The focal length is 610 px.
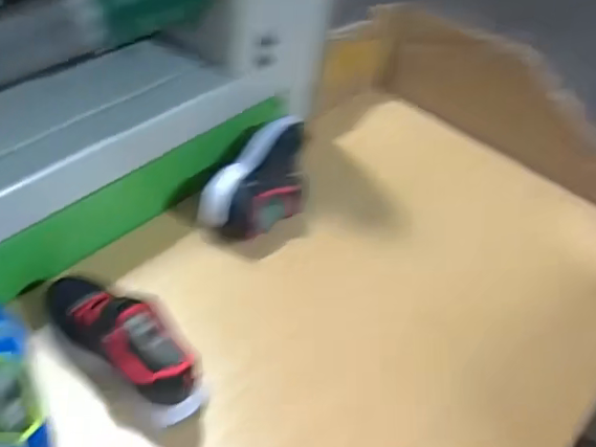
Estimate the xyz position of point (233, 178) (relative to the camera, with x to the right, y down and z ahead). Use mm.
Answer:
(-74, -47, 660)

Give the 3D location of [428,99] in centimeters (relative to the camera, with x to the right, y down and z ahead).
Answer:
(21.4, -20.6, 108.5)

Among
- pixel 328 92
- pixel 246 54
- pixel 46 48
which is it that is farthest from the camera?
pixel 328 92

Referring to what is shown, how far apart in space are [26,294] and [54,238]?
0.063 meters

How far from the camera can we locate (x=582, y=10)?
1895 millimetres

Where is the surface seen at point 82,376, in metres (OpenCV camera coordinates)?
(-0.193, 0.136, 0.515)

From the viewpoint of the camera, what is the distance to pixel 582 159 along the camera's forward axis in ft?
2.714

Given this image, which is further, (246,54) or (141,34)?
(246,54)

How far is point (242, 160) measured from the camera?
2.228 feet

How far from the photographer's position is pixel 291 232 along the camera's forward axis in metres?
0.706

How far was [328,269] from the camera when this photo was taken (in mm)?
681

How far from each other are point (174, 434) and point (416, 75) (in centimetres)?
78.6

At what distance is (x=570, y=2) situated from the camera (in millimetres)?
1916

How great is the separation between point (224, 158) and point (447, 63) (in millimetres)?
503

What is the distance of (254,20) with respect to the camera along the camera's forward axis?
0.662 m

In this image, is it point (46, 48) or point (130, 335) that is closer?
point (130, 335)

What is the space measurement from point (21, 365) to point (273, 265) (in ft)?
0.963

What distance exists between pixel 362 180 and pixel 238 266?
0.725 feet

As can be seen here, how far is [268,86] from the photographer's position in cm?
72.7

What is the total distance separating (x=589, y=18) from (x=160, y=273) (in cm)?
171.7

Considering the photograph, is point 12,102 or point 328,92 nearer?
point 12,102

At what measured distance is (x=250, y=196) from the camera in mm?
671

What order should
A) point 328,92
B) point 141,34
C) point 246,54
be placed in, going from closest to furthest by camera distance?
point 141,34
point 246,54
point 328,92
